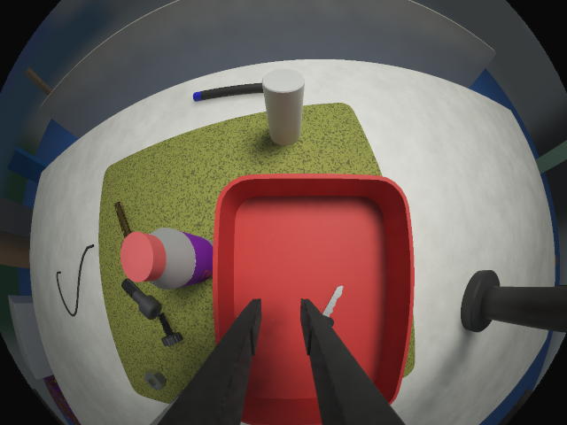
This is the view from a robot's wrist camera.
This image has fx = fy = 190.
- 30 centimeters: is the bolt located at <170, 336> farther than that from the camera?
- nope
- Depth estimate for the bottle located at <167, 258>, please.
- 10.0 centimeters
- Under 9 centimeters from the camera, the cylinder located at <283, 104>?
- nope
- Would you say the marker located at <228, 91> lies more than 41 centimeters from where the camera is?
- nope
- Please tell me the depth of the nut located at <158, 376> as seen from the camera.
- 13.5 centimeters
